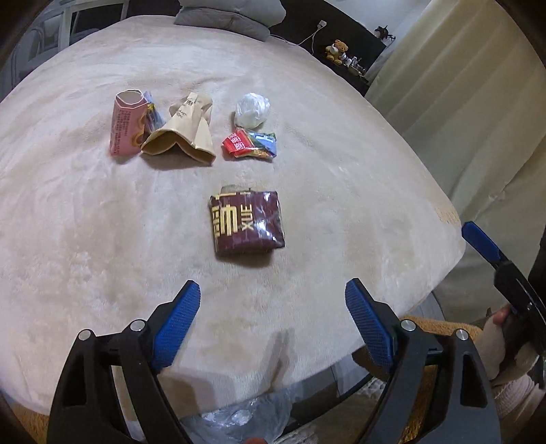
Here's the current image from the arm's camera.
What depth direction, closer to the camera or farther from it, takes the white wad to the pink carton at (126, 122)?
closer
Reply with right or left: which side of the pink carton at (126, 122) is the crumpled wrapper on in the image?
right
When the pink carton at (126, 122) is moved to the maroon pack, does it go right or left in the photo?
right
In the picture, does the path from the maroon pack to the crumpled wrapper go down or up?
up
